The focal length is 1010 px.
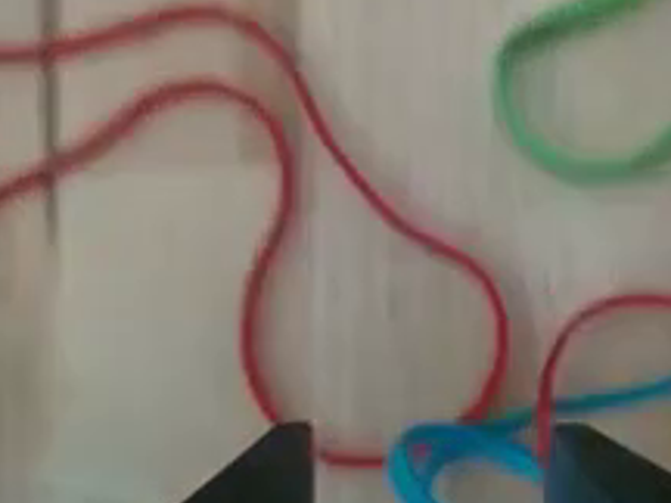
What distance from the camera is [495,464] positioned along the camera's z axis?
159mm

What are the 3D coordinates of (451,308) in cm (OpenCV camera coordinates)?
(1.9, 0.9, 16.3)

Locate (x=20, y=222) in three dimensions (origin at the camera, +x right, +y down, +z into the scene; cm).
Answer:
(-5.5, -0.5, 17.6)

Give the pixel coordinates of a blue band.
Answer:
(660, 389)

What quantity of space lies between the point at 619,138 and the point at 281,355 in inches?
2.56

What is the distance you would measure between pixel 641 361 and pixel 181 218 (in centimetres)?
7.9

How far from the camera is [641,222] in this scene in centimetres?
16.0

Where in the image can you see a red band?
(284, 172)

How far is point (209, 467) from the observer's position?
0.166 meters

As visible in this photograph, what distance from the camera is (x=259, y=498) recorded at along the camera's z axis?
0.276 ft

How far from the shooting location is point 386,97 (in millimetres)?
168

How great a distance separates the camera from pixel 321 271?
0.167 m

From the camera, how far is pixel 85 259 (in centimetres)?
17.3

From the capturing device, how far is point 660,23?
16.3 centimetres

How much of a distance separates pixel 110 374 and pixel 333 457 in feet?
0.134

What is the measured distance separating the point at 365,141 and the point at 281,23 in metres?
0.025
